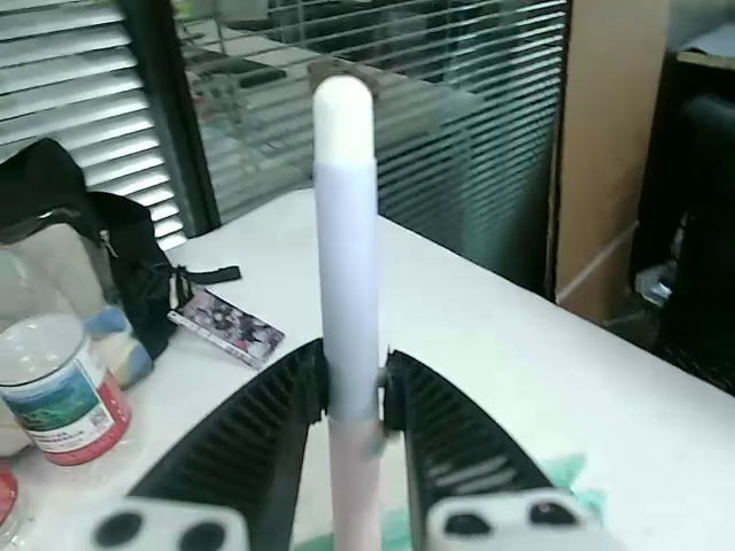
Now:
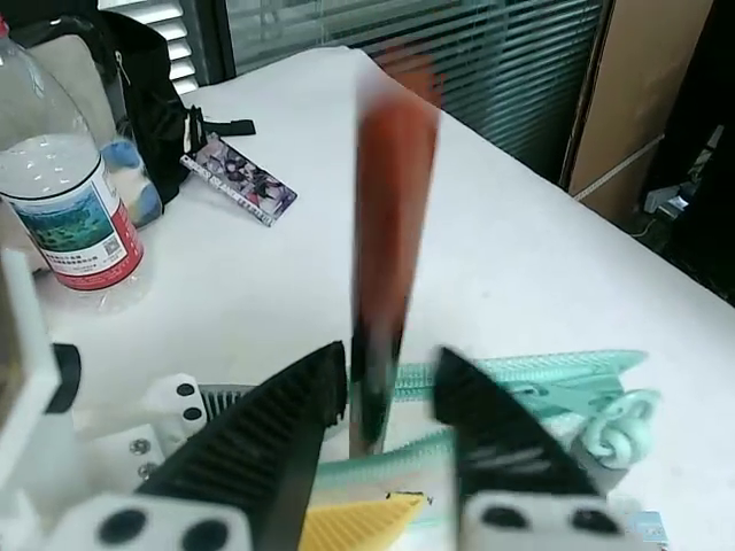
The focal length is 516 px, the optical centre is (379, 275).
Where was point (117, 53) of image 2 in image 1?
[103, 232]
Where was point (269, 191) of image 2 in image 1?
[256, 334]
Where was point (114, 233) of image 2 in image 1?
[100, 404]
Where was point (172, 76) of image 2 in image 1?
[162, 233]
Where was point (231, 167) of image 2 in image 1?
[218, 316]
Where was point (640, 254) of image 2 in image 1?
[628, 355]
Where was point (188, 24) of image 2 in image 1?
[175, 186]
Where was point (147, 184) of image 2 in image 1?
[135, 345]
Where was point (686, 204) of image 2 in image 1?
[669, 292]
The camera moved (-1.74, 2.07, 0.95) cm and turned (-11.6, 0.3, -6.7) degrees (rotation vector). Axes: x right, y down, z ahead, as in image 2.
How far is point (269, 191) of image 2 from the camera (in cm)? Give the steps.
Match in image 1: (256, 334)
Lens distortion: small
With the camera's turn undone = (256, 334) rotated by (11.6, -0.3, 6.7) degrees = (253, 214)
Disparity in y = 214 - 191 = 23 px
Pixels from centre = 214 - 275 = -61 px
Depth = (focal length * move down - pixels from centre * move ahead) / disparity = (516 * 2.07 - (-61) * 0.95) / 23 = (1068.12 - (-57.95)) / 23 = 1126.07 / 23 = 49.0 cm
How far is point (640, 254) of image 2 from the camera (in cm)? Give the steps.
Match in image 1: (628, 355)
Lens distortion: small
With the camera's turn undone = (628, 355) rotated by (11.6, -0.3, 6.7) degrees = (616, 278)
Disparity in x = 616 - 640 = -24 px
Pixels from centre = 616 - 379 = 237 px
Depth = (focal length * move right - pixels from centre * move ahead) / disparity = (516 * (-1.74) - 237 * 0.95) / (-24) = (-897.84 - 225.15) / (-24) = -1122.99 / (-24) = 46.8 cm
